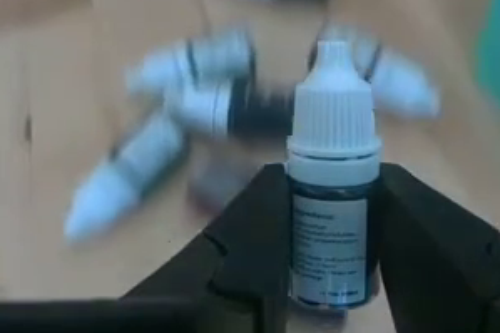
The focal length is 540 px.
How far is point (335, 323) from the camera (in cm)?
16.6
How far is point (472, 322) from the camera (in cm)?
6.2
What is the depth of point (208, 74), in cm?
19.5
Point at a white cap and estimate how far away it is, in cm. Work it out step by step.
Pixel: (335, 146)
Edges: (334, 40), (334, 184)
Apparent size = 184 - 40 = 144 px
True size ~ 2.7 cm
Distance = focal length * true size / apparent size = 540 * 2.7 / 144 = 10.1 cm
